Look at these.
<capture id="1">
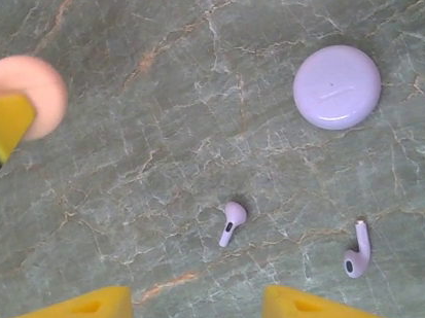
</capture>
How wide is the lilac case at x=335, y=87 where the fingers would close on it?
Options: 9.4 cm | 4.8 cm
4.8 cm
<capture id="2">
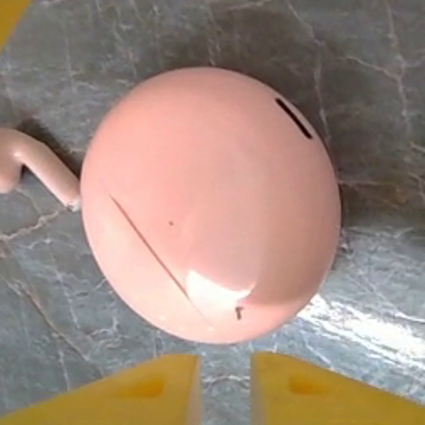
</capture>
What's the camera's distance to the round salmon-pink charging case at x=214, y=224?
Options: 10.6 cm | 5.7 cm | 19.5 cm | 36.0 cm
10.6 cm
